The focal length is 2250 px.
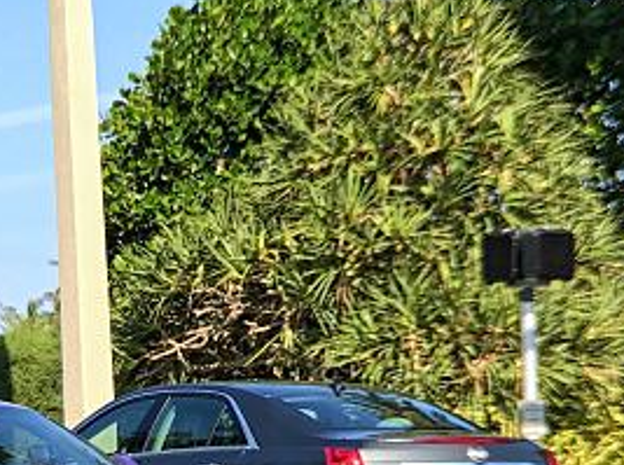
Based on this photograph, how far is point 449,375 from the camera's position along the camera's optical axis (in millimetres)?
24475

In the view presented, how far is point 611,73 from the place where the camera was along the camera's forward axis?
2858cm

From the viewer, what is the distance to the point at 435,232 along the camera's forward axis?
2527 cm

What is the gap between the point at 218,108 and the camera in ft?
95.8

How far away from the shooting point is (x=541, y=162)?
25781mm

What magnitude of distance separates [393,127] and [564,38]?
3935 millimetres

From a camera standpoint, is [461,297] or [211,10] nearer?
[461,297]

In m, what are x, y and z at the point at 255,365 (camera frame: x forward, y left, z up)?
(26.08, 0.65, -1.55)

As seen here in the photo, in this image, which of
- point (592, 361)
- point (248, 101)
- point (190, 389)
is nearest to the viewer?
point (190, 389)

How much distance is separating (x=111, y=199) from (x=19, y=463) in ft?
63.9

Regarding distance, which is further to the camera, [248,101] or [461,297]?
[248,101]

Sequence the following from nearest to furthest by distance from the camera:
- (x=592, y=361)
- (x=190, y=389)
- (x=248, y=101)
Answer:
(x=190, y=389) → (x=592, y=361) → (x=248, y=101)

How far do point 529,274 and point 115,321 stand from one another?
30.2 ft

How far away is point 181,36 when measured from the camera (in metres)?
29.6

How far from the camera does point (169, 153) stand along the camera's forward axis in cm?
2930

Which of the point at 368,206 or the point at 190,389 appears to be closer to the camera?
the point at 190,389

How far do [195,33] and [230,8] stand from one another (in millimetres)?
578

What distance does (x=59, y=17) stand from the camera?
79.9ft

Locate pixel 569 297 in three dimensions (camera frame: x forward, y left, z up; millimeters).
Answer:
(24732, -2802, -718)

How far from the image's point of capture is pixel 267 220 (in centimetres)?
2639

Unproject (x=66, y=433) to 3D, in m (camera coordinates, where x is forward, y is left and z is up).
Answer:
(10.85, 1.19, -0.98)

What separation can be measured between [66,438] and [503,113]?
15431 millimetres

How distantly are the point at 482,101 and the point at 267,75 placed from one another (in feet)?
13.9
